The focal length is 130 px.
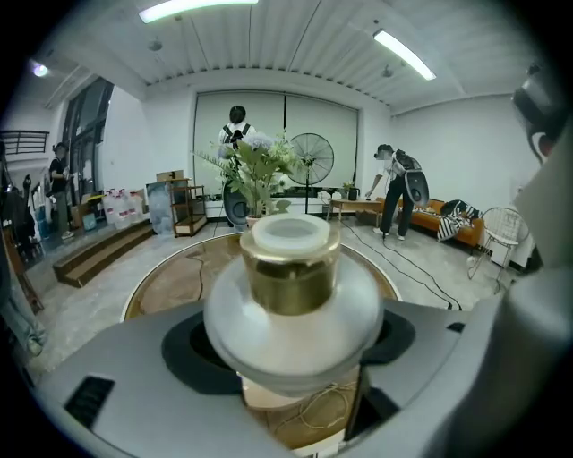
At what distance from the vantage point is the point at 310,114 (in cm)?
226.9

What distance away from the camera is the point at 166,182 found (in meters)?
1.471

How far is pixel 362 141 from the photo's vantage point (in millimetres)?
2572

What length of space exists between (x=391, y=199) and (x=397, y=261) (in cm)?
92.9

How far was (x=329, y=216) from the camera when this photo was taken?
106.13 inches

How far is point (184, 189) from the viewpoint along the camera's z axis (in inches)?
57.44

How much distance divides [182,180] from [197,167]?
0.966 m

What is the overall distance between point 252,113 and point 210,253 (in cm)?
282.7

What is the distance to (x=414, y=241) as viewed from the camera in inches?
61.67

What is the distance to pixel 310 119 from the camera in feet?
7.577

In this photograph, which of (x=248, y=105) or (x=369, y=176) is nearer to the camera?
(x=248, y=105)

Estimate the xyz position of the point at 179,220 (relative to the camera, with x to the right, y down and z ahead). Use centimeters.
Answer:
(-162.8, -12.3, 168.8)

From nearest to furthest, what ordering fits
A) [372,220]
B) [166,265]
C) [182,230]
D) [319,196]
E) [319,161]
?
[166,265]
[182,230]
[319,161]
[372,220]
[319,196]

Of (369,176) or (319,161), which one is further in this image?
(369,176)

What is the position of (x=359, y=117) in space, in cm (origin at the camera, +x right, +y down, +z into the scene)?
(164.9, -261.9, 243.4)

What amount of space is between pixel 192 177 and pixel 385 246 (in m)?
3.218

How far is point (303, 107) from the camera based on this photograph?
7.212ft

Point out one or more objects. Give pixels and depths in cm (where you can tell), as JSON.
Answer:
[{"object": "table", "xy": [156, 282]}, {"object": "jar", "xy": [292, 300]}, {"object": "standing fan", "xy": [312, 159], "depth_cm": 184.8}, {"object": "pale lid", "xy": [288, 234]}]
